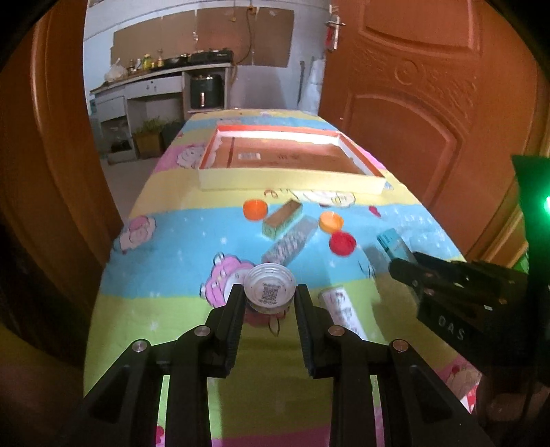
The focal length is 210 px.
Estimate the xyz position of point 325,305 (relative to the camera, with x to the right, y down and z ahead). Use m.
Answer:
(0.048, 0.063, 0.181)

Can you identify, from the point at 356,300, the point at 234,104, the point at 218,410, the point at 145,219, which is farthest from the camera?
the point at 234,104

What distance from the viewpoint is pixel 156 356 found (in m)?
0.061

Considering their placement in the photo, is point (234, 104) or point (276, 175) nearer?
point (276, 175)

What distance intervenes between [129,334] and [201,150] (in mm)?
378

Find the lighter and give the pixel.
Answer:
(392,242)

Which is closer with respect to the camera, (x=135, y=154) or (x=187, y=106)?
(x=187, y=106)

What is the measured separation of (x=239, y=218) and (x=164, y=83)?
1580mm

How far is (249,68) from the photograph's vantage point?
1.513m

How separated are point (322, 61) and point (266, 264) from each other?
5.459 feet

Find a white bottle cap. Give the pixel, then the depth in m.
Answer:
[270,287], 0.118 m

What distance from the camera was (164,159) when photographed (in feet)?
1.245

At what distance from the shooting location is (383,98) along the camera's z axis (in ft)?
1.794

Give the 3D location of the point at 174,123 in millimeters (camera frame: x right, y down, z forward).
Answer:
(-798, -909, 1429)

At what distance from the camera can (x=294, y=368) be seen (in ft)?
0.465

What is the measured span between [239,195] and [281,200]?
0.193ft

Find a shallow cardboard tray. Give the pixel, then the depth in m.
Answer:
(289,181), 0.302 m

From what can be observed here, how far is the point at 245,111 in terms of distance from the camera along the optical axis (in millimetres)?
708

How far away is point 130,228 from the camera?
0.753ft

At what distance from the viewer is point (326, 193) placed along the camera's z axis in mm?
318
